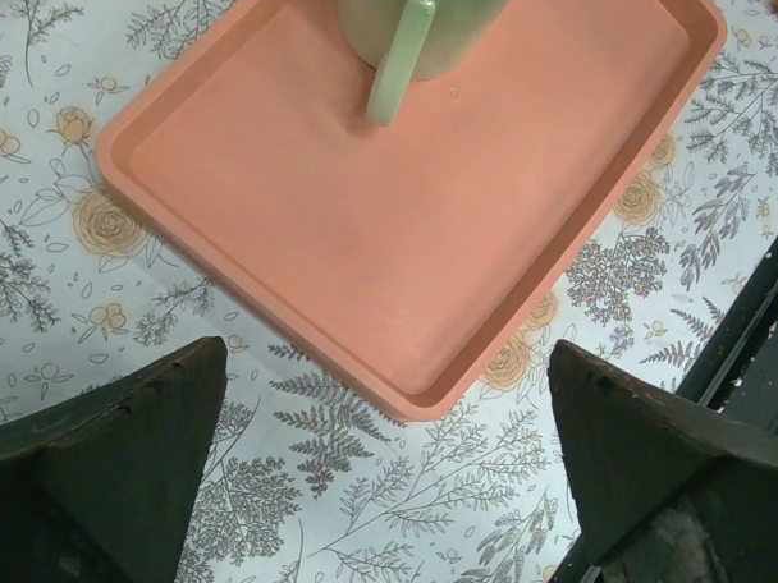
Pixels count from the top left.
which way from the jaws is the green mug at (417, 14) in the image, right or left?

right

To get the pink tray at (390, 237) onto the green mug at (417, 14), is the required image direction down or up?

up

